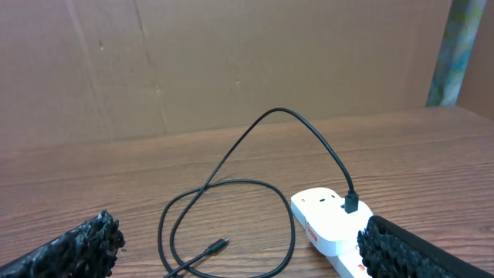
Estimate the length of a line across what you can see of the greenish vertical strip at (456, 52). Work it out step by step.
True span ≈ 6.7 cm
Endpoints: (441, 48), (469, 56)
Span in the image = √((469 − 441)² + (56 − 48)²) = 29 px
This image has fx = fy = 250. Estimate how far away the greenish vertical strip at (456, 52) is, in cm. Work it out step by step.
Distance from the camera = focal length × true span ÷ span in the image = 250 × 6.7 ÷ 29 = 57.8 cm
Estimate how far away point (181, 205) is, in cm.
39.0
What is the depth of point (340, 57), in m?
0.588
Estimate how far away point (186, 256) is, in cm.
30.2
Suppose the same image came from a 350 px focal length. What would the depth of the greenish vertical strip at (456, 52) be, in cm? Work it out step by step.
Distance from the camera = focal length × true span ÷ span in the image = 350 × 6.7 ÷ 29 = 80.9 cm
